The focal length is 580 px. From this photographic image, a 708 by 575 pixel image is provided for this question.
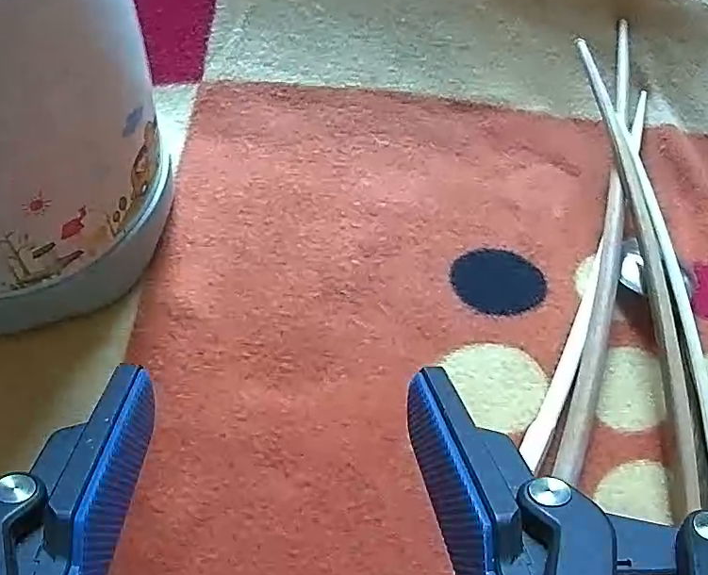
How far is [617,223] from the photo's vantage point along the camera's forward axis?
7.99 inches

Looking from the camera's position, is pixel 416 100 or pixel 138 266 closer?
pixel 138 266

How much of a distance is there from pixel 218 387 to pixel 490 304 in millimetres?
94

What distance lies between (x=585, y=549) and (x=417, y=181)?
0.167 meters

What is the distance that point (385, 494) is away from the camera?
0.158 metres

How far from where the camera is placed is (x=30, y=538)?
0.070 metres

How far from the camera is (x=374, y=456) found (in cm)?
16.4

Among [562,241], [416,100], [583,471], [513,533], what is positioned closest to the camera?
[513,533]

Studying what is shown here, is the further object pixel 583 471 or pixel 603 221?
pixel 603 221

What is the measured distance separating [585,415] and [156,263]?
148 mm

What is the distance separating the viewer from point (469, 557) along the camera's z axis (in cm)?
8.2

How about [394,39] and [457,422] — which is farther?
[394,39]

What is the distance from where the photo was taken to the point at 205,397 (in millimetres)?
165

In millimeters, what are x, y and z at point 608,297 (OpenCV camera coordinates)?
(88, 5, 188)

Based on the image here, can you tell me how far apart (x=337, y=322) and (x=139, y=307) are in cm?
6.4

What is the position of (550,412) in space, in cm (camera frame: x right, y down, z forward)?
(6.2, 4.0, 17.4)

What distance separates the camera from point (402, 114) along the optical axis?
0.234 meters

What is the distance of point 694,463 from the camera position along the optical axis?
0.164 m

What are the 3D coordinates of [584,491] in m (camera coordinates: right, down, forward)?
(0.073, 0.064, 0.164)

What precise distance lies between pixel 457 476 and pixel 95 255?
11.9 centimetres

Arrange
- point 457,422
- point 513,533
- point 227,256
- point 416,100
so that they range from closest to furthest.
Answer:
1. point 513,533
2. point 457,422
3. point 227,256
4. point 416,100

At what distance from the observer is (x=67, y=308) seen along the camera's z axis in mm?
164

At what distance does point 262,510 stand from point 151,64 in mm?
186
